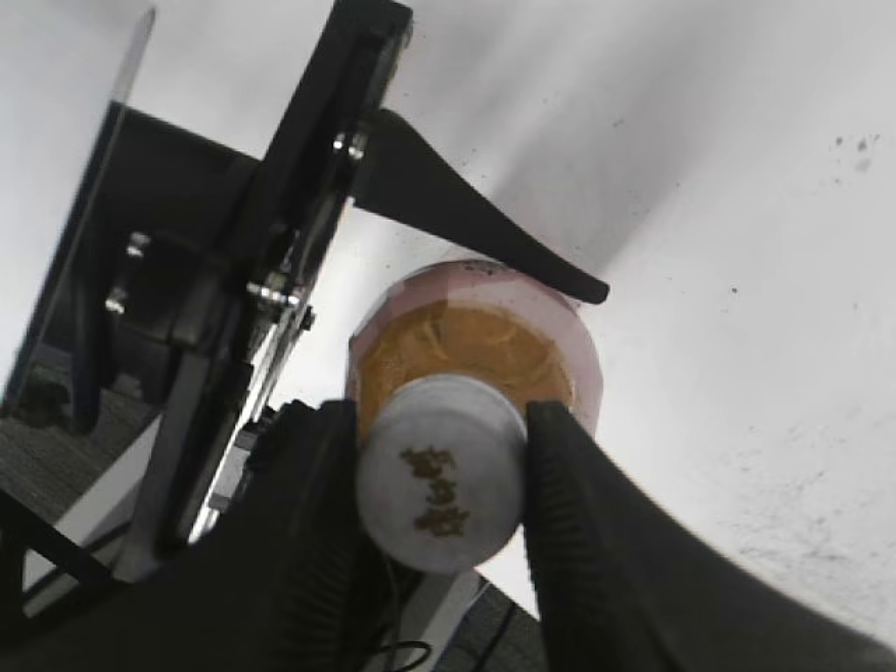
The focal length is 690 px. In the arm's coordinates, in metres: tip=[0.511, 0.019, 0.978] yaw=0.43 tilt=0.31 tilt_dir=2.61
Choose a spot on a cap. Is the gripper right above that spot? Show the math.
Cap: pixel (441, 469)
Spot straight below the gripper: (444, 454)
Gap right in the picture ≈ 0.001 m
Gap up in the picture ≈ 0.002 m
Picture right, in the arm's axes = (cos(yaw), sin(yaw)) = (cos(0.43), sin(0.43)) = (0.909, 0.417)
Picture up, in the arm's axes = (-sin(yaw), cos(yaw)) = (-0.417, 0.909)
Move = gap right × picture right + gap up × picture up = 0.001 × (0.909, 0.417) + 0.002 × (-0.417, 0.909) = (0.000, 0.002) m
New position = tip + move = (0.511, 0.019) + (0.000, 0.002) = (0.511, 0.021) m
Length of the move = √(0.000² + 0.002²) = 0.002 m
Lined up (within 0.02 m)? 0.002 < 0.02, so yes
